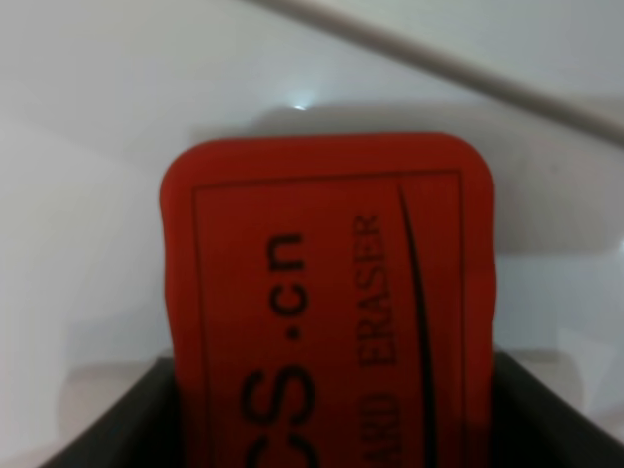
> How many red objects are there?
There is one red object.
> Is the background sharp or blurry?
Blurry.
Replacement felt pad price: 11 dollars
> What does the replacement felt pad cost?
11 dollars.
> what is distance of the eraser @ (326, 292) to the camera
9.9cm
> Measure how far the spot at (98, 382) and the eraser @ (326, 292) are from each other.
5.6cm
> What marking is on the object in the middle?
It has dark printed lettering inside a thin dark outline.
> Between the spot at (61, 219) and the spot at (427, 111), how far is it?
7.3cm
